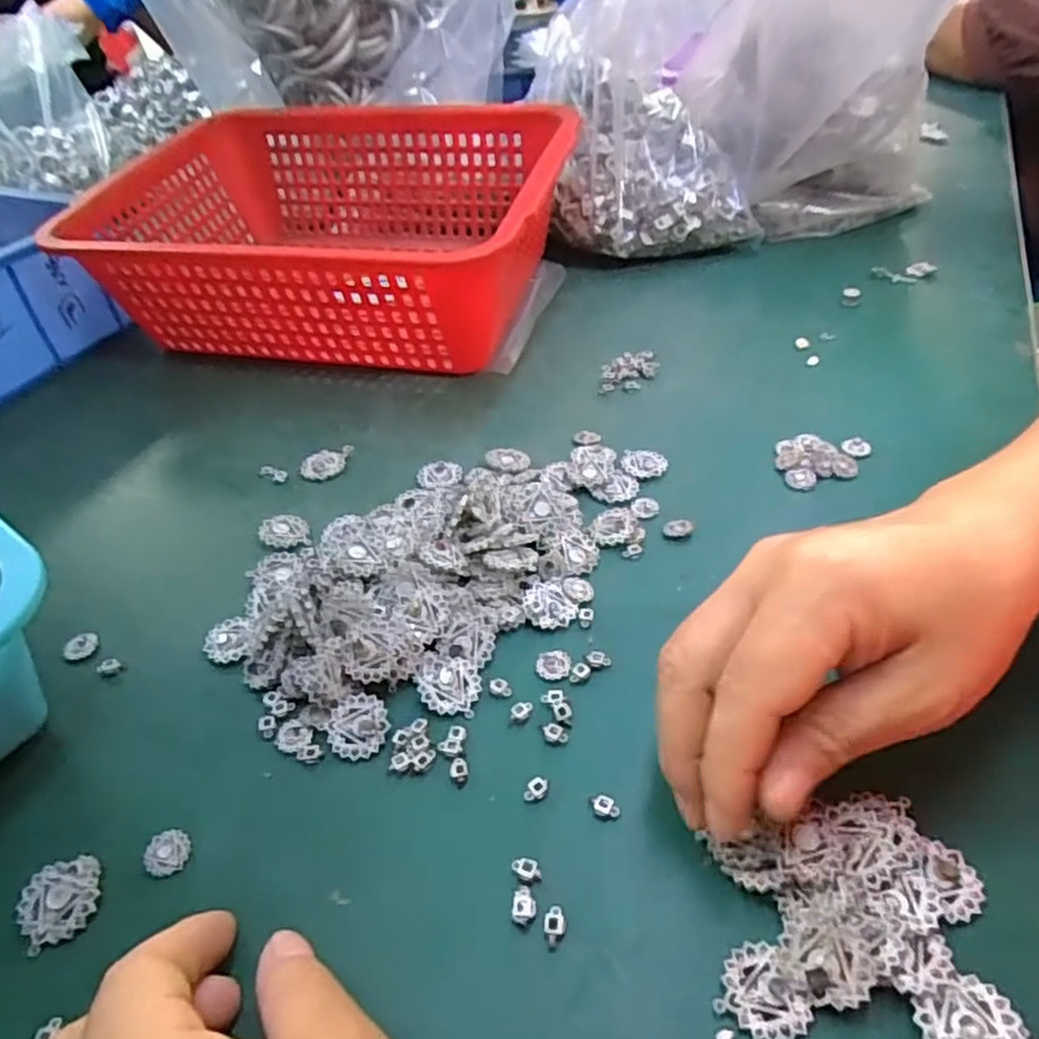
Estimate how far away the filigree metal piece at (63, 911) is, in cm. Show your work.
Edges: (94, 856), (29, 955)
True size ≈ 3.8 cm
Apparent size = sqrt((94 - 29)^2 + (955 - 856)^2) = 118 px
Focal length ≈ 720 px
Depth = focal length * true size / apparent size = 720 * 3.8 / 118 = 23.2 cm
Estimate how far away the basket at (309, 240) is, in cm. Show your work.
Edges: (35, 240), (548, 240)
True size ≈ 35.7 cm
Apparent size = 548 - 35 = 513 px
Depth = focal length * true size / apparent size = 720 * 35.7 / 513 = 50.1 cm
